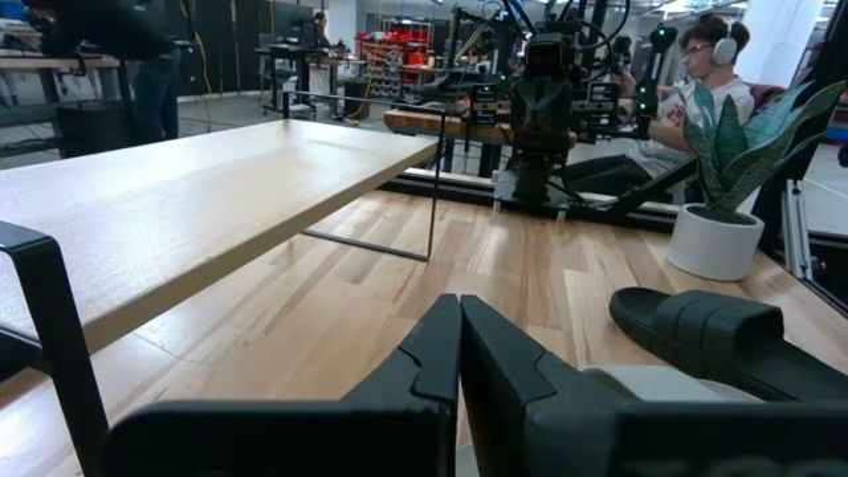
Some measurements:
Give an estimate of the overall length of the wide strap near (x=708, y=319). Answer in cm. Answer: It's 10.7 centimetres long.
